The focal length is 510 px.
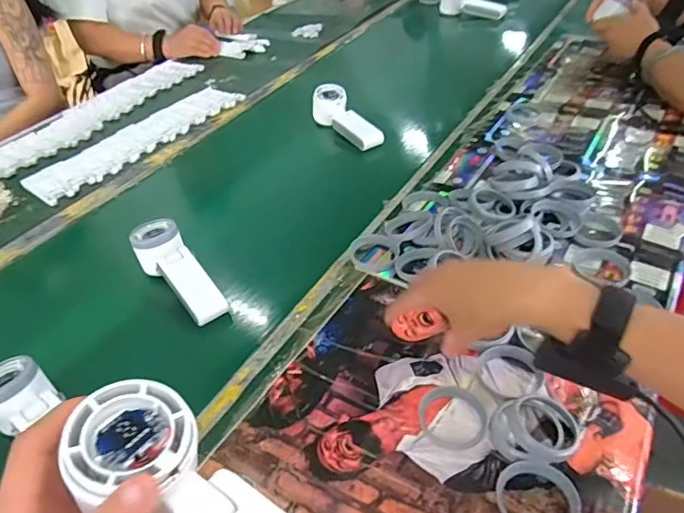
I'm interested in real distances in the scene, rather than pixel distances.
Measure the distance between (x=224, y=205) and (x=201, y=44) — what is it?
0.841 metres

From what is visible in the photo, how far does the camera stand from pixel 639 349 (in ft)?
1.084

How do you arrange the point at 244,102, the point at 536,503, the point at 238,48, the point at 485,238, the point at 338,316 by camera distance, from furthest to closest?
the point at 238,48 → the point at 244,102 → the point at 485,238 → the point at 338,316 → the point at 536,503

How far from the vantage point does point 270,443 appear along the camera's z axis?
44.4 cm

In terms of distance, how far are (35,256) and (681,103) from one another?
1.359 metres

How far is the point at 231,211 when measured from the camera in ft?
6.711

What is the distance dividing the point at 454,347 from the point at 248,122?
1.737 meters

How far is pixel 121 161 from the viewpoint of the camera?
33.37 inches

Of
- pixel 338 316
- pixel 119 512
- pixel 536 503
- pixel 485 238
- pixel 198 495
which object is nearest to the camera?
pixel 119 512

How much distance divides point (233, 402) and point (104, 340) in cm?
26.9

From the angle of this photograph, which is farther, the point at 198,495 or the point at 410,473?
the point at 410,473

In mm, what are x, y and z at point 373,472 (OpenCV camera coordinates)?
(26, 181, 424)

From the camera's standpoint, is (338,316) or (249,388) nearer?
(249,388)

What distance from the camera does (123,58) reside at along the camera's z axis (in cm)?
124.6

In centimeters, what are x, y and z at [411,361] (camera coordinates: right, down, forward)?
(6.8, 10.5, 51.2)

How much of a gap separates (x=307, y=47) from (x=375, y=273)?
814 mm

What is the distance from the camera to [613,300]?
1.144 feet

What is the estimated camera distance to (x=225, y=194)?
2.003 meters

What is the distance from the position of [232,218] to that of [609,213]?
158.1 cm

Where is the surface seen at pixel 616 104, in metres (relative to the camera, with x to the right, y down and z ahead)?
(0.448, -0.248, 0.887)

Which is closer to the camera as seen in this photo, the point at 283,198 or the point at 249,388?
the point at 249,388

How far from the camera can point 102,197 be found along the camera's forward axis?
0.802 m

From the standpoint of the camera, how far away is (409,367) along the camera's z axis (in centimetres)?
50.6
